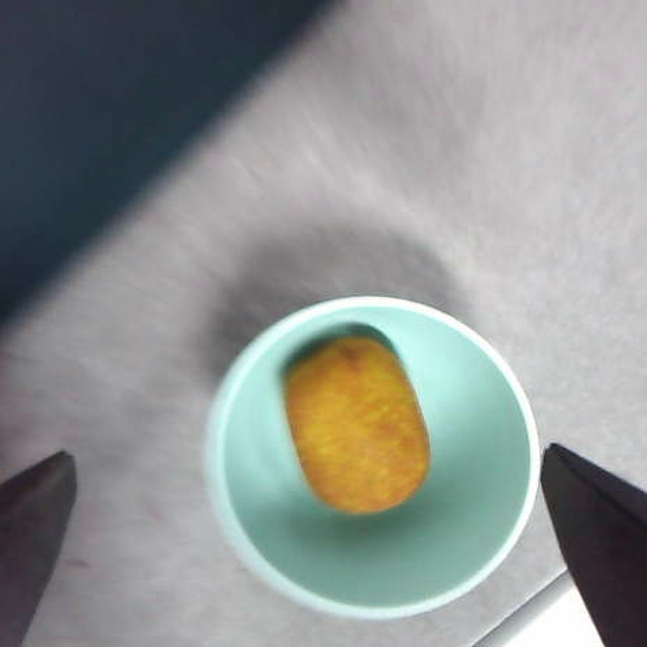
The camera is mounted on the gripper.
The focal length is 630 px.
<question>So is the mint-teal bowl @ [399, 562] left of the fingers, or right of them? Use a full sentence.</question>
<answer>To line up with the mint-teal bowl @ [399, 562], the gripper must shift right.</answer>
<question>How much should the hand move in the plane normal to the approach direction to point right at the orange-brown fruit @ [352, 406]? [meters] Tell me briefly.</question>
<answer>The gripper should go 0.015 meters right and 0.052 meters down.</answer>
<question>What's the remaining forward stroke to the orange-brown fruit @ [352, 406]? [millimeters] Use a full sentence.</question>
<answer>In the gripper's forward direction, the gap from the tips to the orange-brown fruit @ [352, 406] measures 118 millimeters.</answer>
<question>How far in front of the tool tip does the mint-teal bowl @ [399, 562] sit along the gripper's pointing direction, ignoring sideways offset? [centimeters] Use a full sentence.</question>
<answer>The along-axis distance from the fingertips to the mint-teal bowl @ [399, 562] works out to 10.5 centimeters.</answer>
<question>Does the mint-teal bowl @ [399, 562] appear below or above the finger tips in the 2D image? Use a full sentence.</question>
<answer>The mint-teal bowl @ [399, 562] appears below the finger tips in the 2D image.</answer>
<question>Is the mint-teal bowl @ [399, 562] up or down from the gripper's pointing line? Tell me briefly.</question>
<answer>Move down.</answer>
